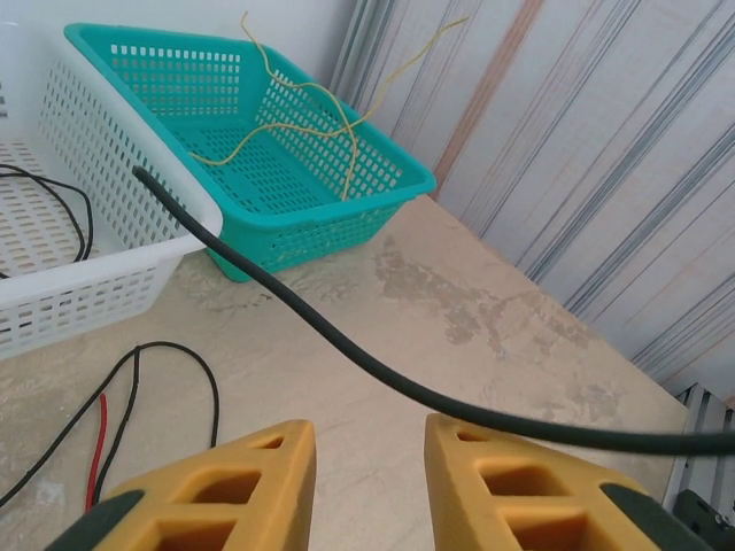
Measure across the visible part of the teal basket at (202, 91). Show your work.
Physical size ≈ 37.7 cm
Edges: (72, 25), (372, 235)
Size in the image = √((372 - 72)² + (235 - 25)²) = 366 px
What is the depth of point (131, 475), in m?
0.273
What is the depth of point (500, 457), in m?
0.071
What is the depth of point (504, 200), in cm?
69.7
